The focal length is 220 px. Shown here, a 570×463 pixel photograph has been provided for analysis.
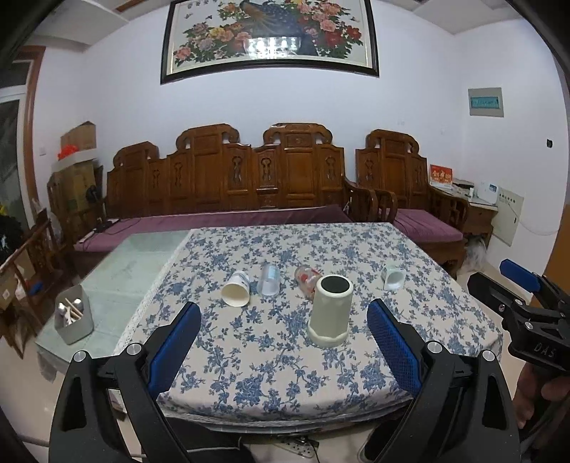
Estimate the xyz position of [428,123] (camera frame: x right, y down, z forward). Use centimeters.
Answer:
(130.7, -107.9, 145.2)

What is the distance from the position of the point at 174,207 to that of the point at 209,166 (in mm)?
437

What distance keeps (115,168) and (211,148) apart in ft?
3.21

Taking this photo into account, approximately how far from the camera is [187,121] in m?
1.44

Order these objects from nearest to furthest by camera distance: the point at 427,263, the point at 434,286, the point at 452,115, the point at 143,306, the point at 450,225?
the point at 143,306, the point at 434,286, the point at 427,263, the point at 450,225, the point at 452,115

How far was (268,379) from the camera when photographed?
1.129 ft

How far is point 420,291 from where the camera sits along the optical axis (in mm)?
546

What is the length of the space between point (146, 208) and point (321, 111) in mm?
1631

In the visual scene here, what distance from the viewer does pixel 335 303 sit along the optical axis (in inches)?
14.30

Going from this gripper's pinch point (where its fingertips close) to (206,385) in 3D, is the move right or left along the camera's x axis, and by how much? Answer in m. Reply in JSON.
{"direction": "left", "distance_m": 0.142}

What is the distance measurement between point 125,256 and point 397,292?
3.364ft

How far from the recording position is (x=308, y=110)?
1.46 m

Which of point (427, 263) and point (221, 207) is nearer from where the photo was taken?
point (427, 263)

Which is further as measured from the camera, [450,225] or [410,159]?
[410,159]

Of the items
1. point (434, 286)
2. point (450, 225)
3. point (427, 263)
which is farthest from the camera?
point (450, 225)

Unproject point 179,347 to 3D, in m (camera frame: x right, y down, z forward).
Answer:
(-0.049, 0.049, 0.085)

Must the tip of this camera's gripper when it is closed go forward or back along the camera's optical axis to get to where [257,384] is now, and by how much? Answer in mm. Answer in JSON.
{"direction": "forward", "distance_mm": 201}

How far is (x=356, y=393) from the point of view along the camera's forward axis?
30.5 cm

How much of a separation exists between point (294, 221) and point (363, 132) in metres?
0.97

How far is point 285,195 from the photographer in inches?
63.25

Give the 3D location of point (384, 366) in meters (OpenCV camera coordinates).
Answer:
(0.197, 0.245, 0.350)

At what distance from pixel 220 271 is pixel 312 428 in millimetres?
519

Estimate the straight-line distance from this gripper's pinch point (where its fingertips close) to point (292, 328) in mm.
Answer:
368

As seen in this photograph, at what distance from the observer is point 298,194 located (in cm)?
160.9

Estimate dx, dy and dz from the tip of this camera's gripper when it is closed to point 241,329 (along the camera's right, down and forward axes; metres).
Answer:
(-0.097, 0.162, 0.329)

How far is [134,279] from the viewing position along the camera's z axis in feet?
2.02
